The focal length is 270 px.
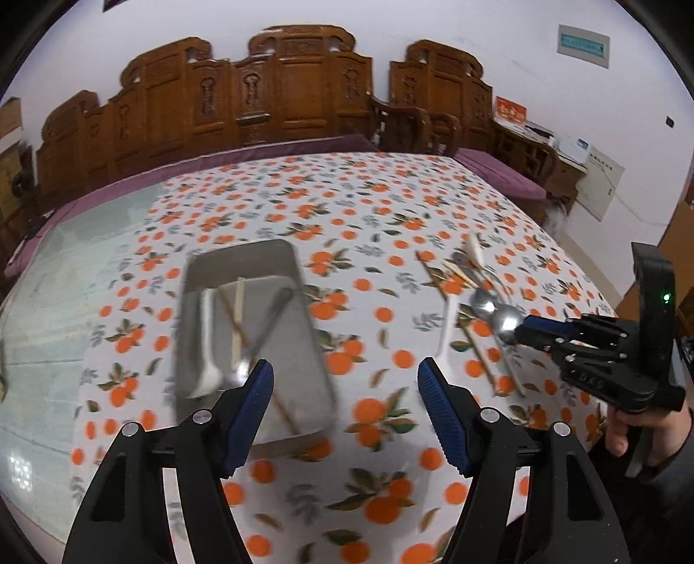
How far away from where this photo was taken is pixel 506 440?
0.062 meters

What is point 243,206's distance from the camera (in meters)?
0.436

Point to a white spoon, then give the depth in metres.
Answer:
[207, 339], 0.243 metres

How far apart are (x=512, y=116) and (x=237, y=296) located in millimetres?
1930

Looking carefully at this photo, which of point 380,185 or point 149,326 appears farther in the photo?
point 380,185

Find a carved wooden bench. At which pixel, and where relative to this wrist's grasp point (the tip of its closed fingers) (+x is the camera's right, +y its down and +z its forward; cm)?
[278, 96], offset (-32.3, -97.7, 84.5)

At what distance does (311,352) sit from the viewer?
0.822ft

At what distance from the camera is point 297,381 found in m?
0.229

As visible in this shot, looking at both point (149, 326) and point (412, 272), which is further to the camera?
point (412, 272)

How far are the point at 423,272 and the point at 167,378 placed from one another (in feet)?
1.076

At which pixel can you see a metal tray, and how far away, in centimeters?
(243, 248), 27.9 centimeters

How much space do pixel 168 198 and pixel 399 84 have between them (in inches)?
49.83

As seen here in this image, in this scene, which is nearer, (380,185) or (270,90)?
(380,185)

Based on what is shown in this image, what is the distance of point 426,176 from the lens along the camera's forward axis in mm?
582

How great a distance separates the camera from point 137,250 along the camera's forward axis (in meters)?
0.348

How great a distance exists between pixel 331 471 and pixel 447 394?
143mm

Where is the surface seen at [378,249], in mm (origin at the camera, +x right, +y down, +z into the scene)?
(45, -63, 367)

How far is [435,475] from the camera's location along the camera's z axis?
0.573 feet

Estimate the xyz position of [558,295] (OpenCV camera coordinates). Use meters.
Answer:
(0.342, 0.001, 0.331)

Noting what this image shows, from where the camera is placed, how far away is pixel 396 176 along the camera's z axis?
563 mm

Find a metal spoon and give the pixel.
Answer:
(260,334)
